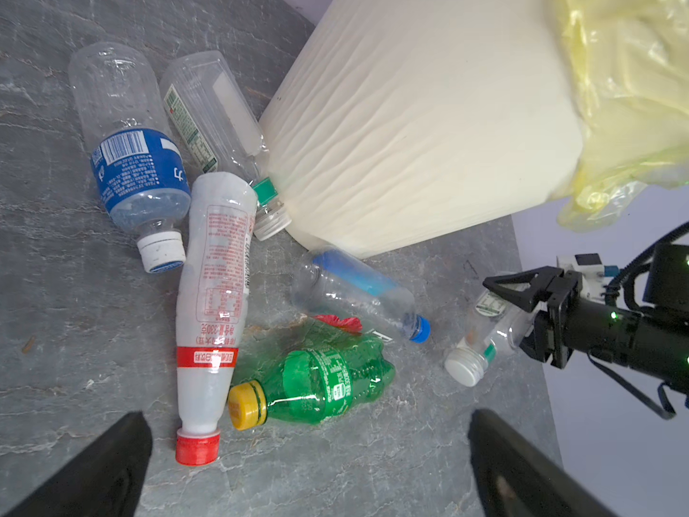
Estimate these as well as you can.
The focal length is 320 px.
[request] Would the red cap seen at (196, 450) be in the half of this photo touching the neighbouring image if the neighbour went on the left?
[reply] yes
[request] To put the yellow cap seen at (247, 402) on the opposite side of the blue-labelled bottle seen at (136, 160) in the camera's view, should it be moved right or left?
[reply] left
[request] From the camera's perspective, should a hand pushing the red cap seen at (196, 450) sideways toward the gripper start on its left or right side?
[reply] left
